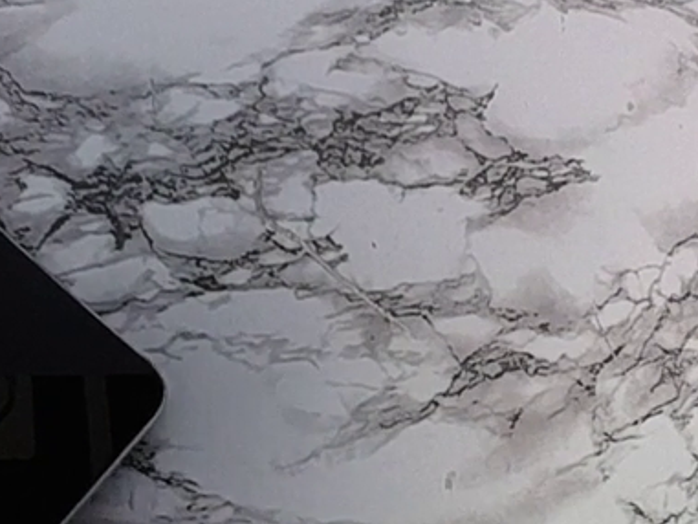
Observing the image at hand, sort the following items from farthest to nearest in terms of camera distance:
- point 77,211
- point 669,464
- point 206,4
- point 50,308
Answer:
point 206,4, point 669,464, point 77,211, point 50,308

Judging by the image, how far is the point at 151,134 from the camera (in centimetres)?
20.7

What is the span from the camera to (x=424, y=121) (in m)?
0.238

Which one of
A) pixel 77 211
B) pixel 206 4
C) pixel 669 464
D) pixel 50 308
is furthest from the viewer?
pixel 206 4

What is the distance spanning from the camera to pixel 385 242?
214 mm

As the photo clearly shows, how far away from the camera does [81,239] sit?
0.613ft

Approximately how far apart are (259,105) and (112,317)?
0.095 metres

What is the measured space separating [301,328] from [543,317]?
90mm

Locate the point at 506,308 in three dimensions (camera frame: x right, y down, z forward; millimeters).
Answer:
(56, 16, 217)

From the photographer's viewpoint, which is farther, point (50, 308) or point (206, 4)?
point (206, 4)

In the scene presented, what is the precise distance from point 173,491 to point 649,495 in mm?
171

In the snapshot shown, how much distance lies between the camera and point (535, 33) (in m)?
0.278

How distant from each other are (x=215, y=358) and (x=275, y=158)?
7.5 centimetres

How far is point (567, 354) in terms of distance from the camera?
21.6cm

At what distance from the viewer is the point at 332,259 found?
206 millimetres

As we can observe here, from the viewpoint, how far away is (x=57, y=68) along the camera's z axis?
8.19 inches

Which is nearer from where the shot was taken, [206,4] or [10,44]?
[10,44]

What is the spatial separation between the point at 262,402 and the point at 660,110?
9.53 inches

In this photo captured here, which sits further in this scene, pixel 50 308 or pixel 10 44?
pixel 10 44

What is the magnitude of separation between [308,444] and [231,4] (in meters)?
0.175

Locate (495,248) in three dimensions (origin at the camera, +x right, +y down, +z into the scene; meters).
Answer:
(0.054, -0.005, 0.224)

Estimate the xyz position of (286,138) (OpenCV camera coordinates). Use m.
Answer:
(-0.022, -0.045, 0.220)

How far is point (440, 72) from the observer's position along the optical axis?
251mm
